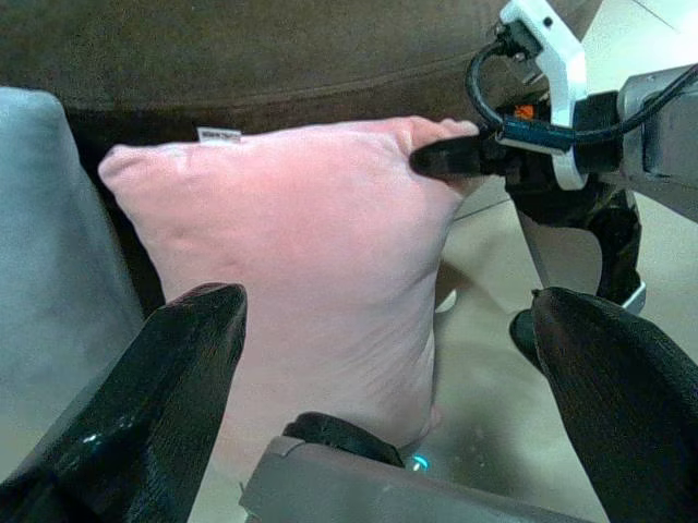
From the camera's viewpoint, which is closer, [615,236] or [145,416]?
[145,416]

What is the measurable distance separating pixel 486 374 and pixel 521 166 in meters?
0.390

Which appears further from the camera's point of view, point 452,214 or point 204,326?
point 452,214

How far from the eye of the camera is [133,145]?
1.119 ft

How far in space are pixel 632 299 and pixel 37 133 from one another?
524 millimetres

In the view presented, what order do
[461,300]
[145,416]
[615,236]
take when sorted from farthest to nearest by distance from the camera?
[461,300], [615,236], [145,416]

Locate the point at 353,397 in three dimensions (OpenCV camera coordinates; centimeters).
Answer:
(-0.1, 11.8, 39.1)

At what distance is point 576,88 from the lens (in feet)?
0.813

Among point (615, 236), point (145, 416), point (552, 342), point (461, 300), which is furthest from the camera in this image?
point (461, 300)

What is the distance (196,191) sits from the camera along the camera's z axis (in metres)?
0.293

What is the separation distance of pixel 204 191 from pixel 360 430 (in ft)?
0.618

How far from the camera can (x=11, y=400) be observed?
1.279 ft

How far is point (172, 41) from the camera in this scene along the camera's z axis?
11.56 inches

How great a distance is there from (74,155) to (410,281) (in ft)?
0.821

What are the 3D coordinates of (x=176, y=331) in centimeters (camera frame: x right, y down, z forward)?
(-2.9, 1.1, 7.2)

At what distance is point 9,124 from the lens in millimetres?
260

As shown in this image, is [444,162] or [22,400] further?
[22,400]

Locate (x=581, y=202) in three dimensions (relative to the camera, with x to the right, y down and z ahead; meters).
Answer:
(0.148, -0.040, 0.288)

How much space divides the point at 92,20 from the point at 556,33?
291mm

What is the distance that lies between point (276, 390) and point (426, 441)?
0.278m

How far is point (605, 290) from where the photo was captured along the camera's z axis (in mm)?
425

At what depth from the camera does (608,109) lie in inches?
9.60

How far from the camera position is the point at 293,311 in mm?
328
